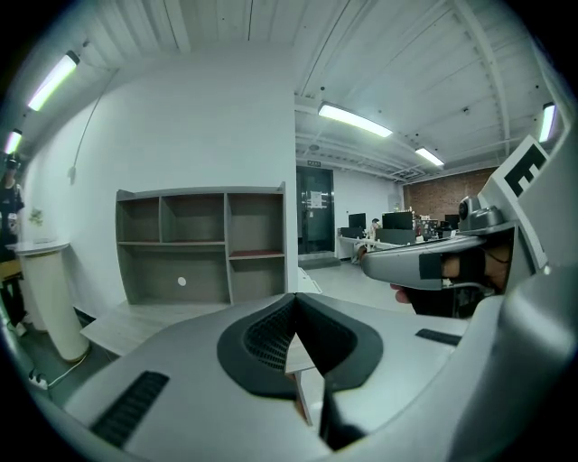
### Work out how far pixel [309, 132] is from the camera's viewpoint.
6.8 feet

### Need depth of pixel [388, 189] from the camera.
12.8 feet

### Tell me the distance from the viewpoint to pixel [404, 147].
7.2 feet

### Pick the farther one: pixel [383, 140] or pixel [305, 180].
pixel [305, 180]

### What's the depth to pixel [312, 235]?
11.3 feet

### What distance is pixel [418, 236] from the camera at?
5.2 feet

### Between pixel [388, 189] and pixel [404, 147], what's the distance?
6.3 feet

